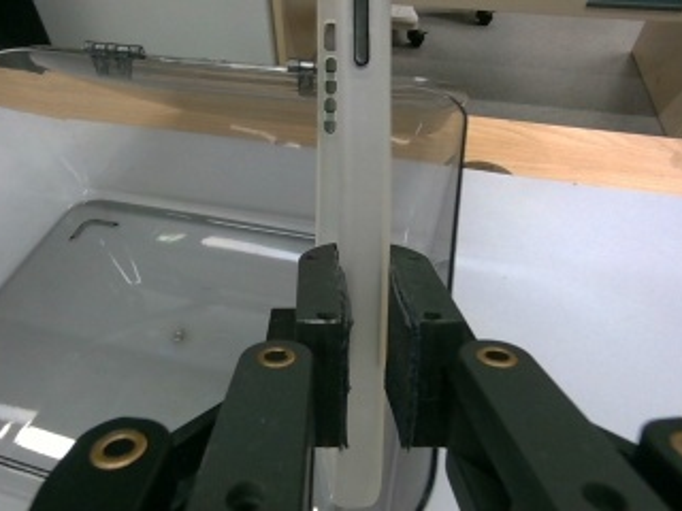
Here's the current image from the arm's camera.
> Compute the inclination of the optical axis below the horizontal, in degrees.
49
